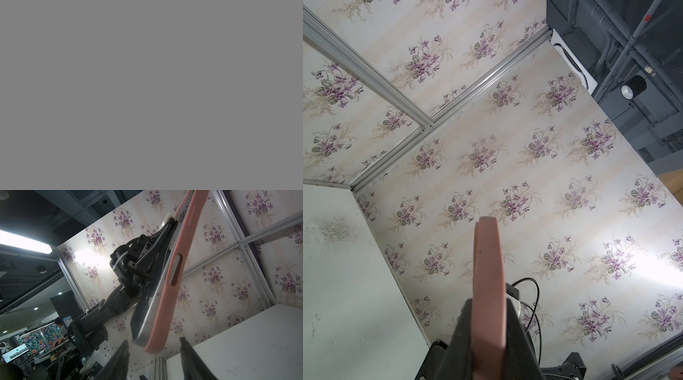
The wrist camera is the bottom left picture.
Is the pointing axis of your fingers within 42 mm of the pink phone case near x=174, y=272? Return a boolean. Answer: False
